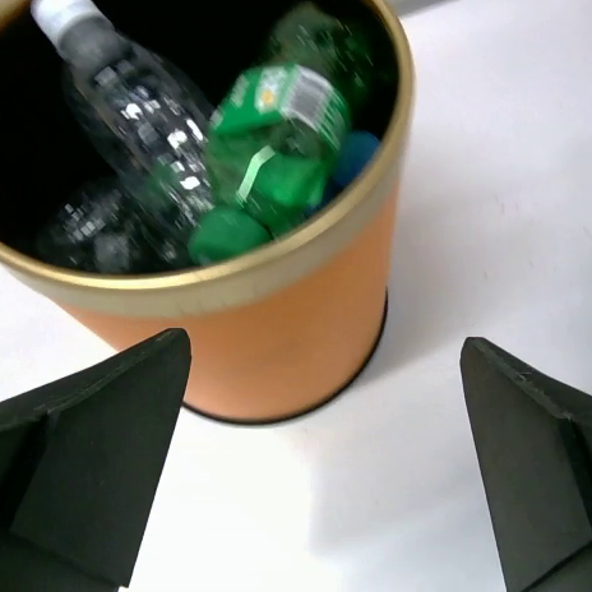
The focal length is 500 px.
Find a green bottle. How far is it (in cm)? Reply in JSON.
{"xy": [282, 123], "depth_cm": 21.6}
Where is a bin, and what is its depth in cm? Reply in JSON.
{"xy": [285, 318], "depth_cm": 24.0}
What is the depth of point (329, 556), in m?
0.377
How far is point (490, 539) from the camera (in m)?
0.381
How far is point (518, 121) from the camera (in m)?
0.556
